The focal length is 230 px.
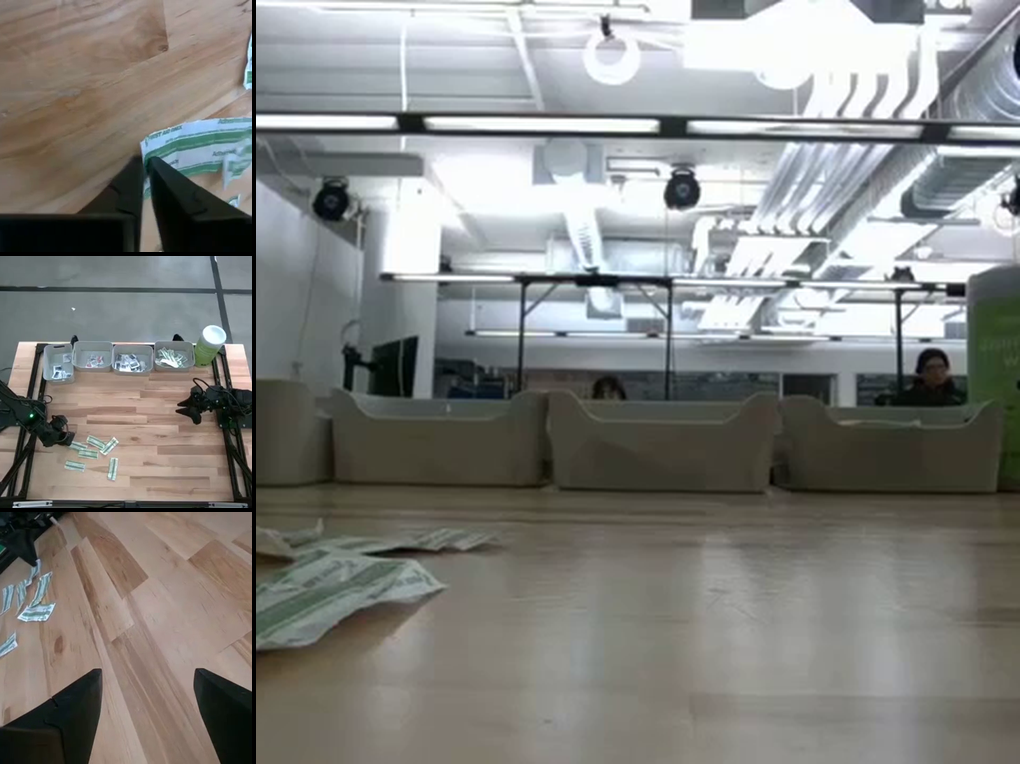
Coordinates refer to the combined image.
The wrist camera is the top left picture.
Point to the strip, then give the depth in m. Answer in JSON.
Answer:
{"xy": [227, 137], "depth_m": 0.135}

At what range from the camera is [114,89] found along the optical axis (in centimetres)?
8.1

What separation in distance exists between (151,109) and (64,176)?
0.043 m

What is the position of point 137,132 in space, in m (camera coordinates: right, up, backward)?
(0.004, -0.003, -0.095)

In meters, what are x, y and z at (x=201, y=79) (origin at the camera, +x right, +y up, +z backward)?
(0.035, 0.021, -0.104)

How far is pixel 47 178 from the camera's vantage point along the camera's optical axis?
8.1 centimetres

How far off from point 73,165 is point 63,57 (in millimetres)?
39

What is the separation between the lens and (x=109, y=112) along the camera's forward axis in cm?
8.3

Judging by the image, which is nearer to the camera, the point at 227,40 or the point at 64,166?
the point at 64,166

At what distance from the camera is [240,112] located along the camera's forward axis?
0.430 ft

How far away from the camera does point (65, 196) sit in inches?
3.45

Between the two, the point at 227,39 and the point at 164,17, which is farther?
the point at 227,39

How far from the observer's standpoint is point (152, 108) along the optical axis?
0.094 meters

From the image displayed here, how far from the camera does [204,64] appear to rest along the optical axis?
10.1 cm

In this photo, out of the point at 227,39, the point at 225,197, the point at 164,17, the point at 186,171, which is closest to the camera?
the point at 164,17

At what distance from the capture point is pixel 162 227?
0.253 ft

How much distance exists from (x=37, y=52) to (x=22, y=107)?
17 mm

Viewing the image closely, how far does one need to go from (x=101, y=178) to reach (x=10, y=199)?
0.112ft
